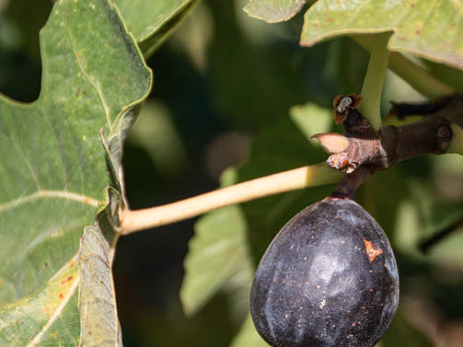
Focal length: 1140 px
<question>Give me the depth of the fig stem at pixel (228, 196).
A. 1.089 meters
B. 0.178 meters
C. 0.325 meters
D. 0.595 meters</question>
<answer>C</answer>
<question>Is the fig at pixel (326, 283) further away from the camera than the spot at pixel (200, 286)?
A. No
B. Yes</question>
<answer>A</answer>
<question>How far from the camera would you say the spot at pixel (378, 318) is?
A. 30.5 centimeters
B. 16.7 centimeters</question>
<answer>A</answer>
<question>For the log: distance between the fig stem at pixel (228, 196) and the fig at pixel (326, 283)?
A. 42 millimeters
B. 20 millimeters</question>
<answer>A</answer>
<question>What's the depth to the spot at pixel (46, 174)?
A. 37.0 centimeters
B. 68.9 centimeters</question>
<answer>A</answer>
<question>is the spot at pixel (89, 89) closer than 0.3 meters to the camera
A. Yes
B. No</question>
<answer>B</answer>
